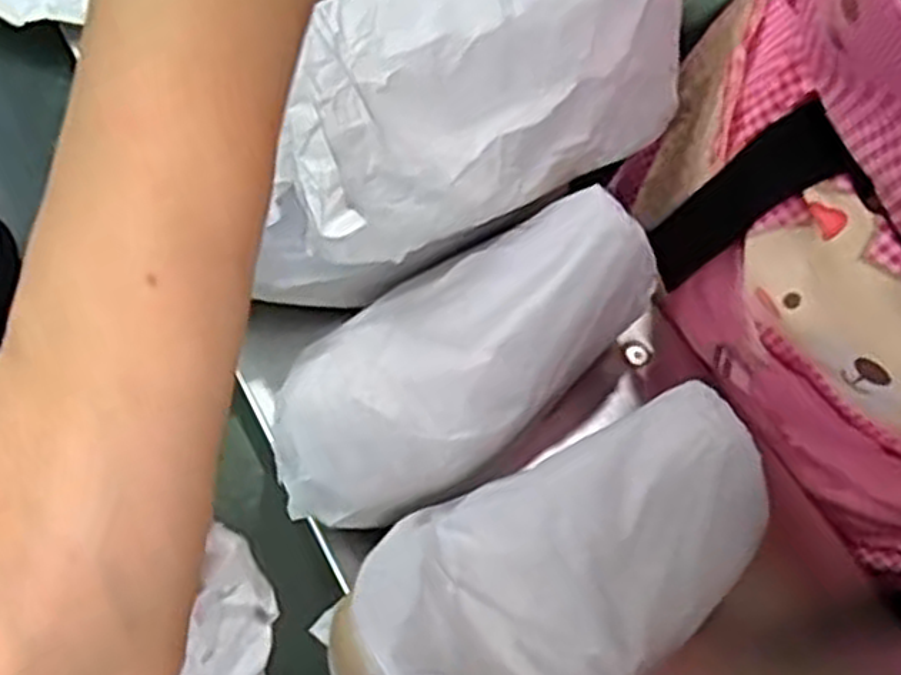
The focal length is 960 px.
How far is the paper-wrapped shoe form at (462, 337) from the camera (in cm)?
46.5
